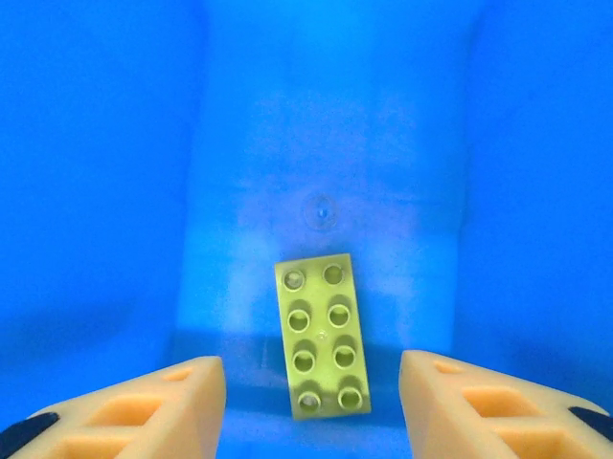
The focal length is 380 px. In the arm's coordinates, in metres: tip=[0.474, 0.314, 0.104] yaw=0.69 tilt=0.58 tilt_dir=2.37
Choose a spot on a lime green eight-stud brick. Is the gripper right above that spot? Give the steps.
Lime green eight-stud brick: pixel (320, 338)
Where the gripper would land: (322, 338)
Offset right in the image ≈ -0.001 m
Offset up in the image ≈ 0.001 m
Image right, in the arm's axes = (cos(yaw), sin(yaw)) = (cos(0.69), sin(0.69)) = (0.771, 0.637)
Image up, in the arm's axes = (-sin(yaw), cos(yaw)) = (-0.637, 0.771)
Move = offset right × image right + offset up × image up = -0.001 × (0.771, 0.637) + 0.001 × (-0.637, 0.771) = (-0.001, 0.000) m
Goal = tip + move = (0.474, 0.314) + (-0.001, 0.000) = (0.473, 0.314) m
Length of the move = √((-0.001)² + 0.000²) = 0.001 m
Lined up (within 0.02 m)? 0.001 < 0.02, so yes
